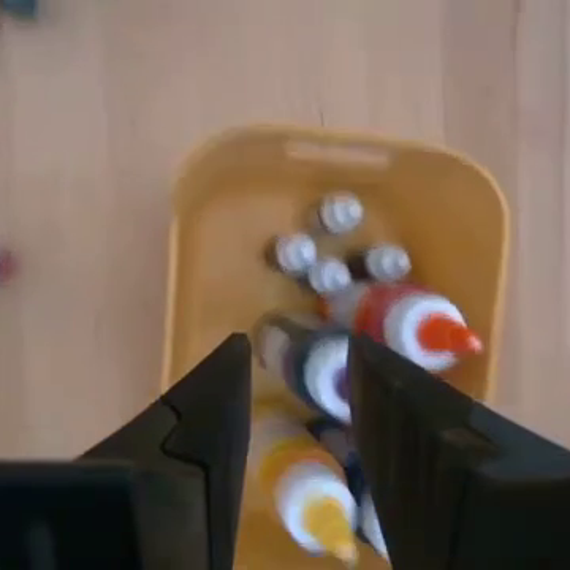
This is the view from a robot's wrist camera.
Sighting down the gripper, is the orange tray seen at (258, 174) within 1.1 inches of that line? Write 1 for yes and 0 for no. 1
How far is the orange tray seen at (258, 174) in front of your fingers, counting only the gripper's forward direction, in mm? 170 millimetres
